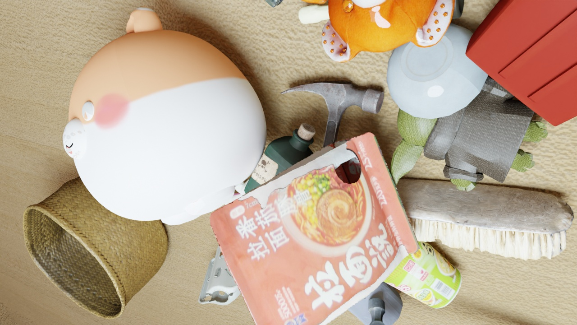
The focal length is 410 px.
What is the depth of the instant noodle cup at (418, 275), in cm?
61.9
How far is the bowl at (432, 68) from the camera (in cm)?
43.6
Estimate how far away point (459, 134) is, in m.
0.43
